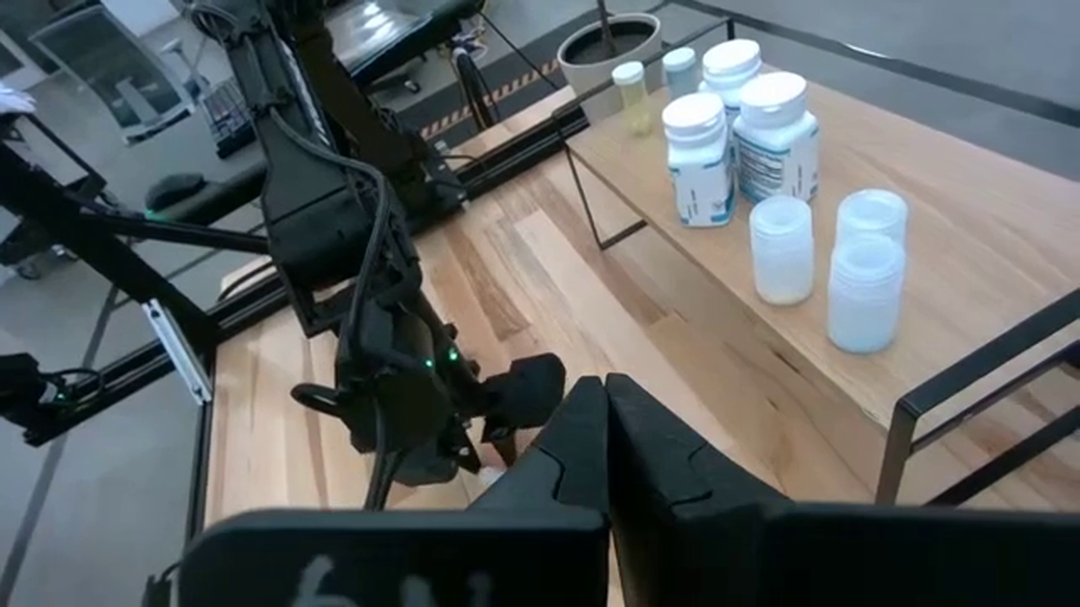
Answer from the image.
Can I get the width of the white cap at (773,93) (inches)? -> Just about 1.5 in.
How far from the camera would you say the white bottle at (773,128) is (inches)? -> It's roughly 13.5 in from the lens.
